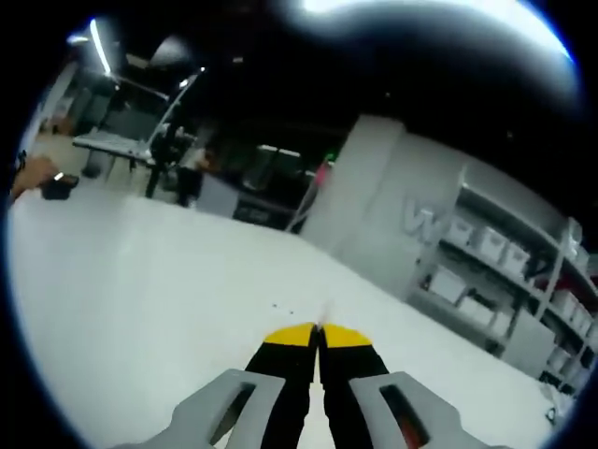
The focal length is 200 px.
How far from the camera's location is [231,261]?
0.41 metres

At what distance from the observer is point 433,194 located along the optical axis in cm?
214.3

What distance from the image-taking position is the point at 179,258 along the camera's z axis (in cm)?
30.3

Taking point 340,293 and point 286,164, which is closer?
point 340,293

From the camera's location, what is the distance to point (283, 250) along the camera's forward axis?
69.3cm

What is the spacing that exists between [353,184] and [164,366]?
258.3 centimetres

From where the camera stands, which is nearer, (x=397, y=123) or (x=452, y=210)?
(x=452, y=210)

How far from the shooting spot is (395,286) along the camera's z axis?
7.211 feet

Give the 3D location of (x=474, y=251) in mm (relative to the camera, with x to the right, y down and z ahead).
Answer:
(1446, 169, 1315)

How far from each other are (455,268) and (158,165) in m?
2.67

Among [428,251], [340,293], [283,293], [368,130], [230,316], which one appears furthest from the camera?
[368,130]

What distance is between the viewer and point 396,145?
2.29 metres

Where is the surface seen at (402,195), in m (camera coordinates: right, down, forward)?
(1.173, -0.475, 2.332)

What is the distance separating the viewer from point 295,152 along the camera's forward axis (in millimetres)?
3181

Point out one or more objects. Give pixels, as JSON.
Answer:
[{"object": "bag", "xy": [324, 312]}]

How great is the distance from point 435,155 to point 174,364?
116.57 inches

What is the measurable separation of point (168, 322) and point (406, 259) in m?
2.38

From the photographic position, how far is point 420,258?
2.09 m
